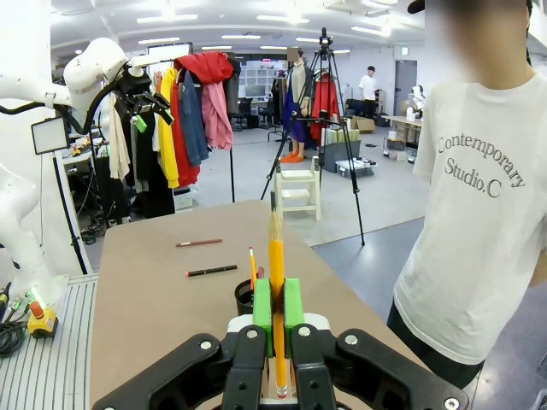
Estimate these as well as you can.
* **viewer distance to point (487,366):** 133 cm
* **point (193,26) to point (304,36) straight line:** 225 cm
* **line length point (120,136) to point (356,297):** 180 cm
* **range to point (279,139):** 585 cm
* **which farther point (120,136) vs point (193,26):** point (193,26)
